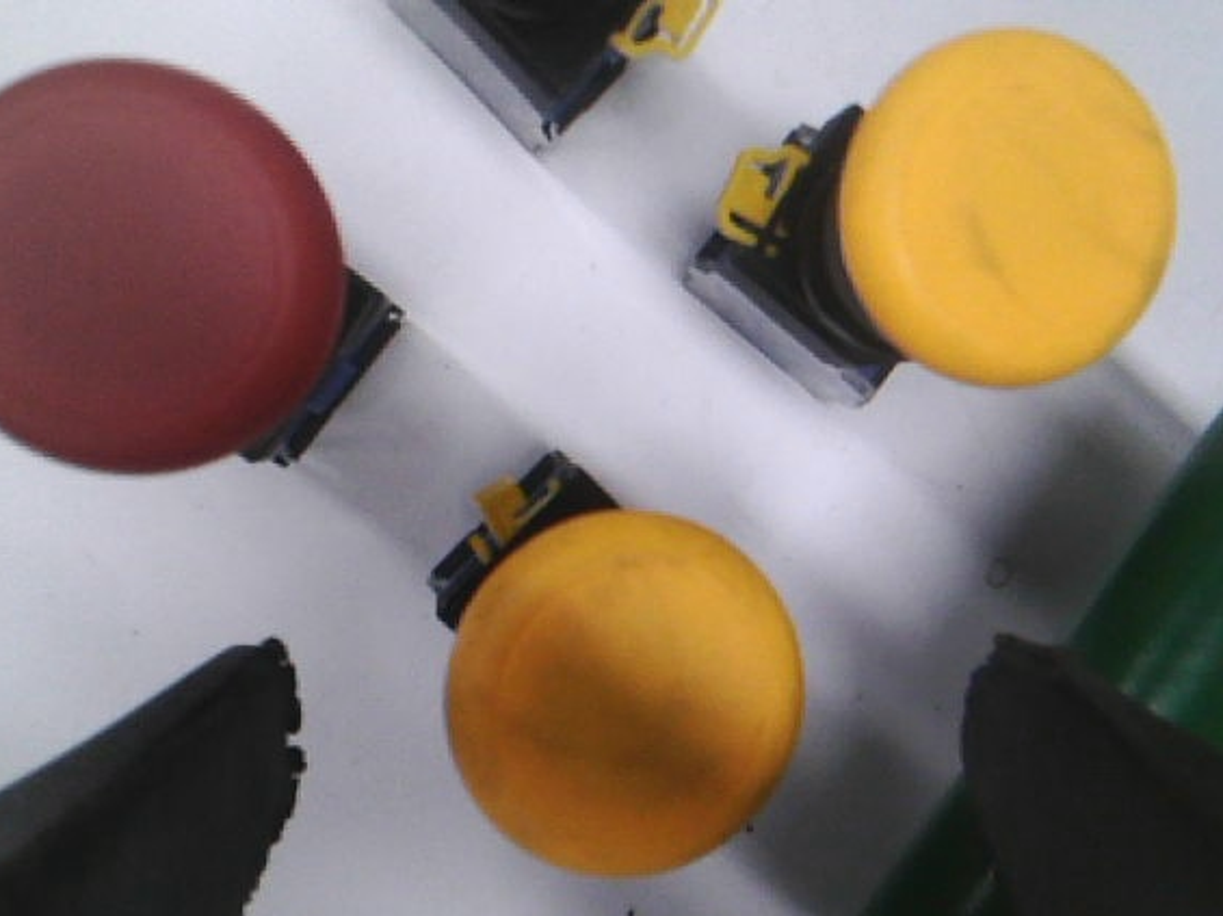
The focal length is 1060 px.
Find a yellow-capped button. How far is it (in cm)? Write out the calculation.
Location: (1009, 189)
Edges: (840, 207), (1174, 207)
Apparent size = 1174 - 840 = 334 px
Physical size: about 3.7 cm
Depth = focal length * physical size / apparent size = 1060 * 3.7 / 334 = 11.7 cm
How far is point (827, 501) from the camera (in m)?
0.19
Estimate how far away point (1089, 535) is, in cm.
20.1
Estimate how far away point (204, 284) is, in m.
0.10
